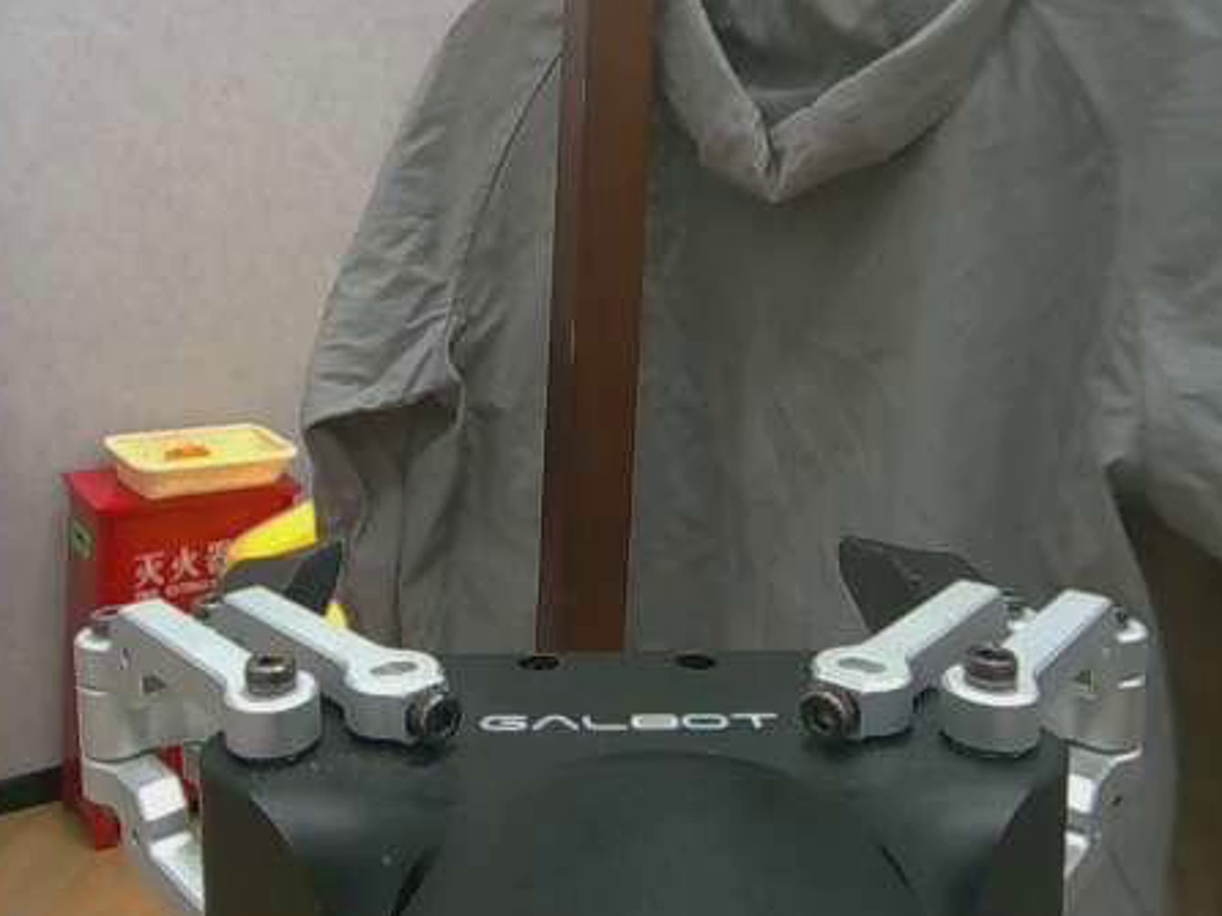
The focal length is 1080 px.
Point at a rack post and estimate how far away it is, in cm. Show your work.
Position in the image: (597, 231)
Edges: (560, 143), (645, 147)
Size in pixels = sqrt((645 - 560)^2 + (147 - 143)^2) = 85 px
Actual size: about 4.3 cm
Distance from the camera = focal length * actual size / size in pixels = 1080 * 4.3 / 85 = 54.6 cm
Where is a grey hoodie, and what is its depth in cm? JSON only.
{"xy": [1015, 258], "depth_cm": 45.7}
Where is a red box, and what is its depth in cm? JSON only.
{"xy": [135, 545], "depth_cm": 167.9}
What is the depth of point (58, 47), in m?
1.742
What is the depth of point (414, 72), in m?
2.113
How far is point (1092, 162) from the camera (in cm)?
44.6
